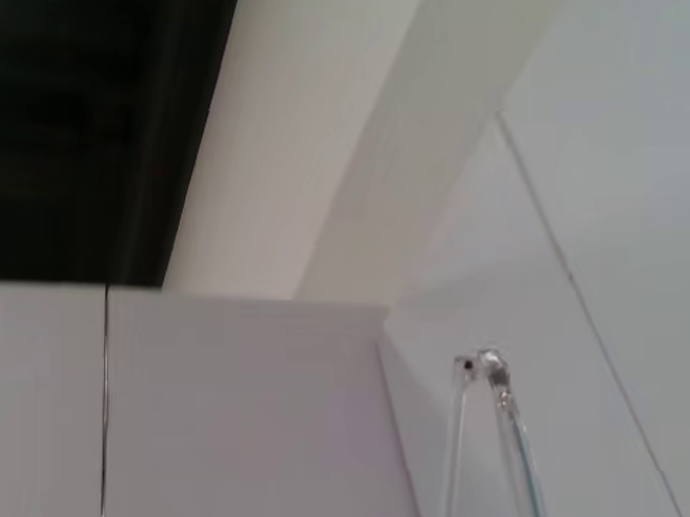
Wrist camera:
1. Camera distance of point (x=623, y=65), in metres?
0.687 metres
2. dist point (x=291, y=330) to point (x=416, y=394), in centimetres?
18.4 centimetres
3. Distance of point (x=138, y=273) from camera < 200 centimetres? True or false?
false
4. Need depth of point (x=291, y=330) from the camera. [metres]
1.091 metres
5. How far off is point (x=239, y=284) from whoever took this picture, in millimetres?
2430 millimetres
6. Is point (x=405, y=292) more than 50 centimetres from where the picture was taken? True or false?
true
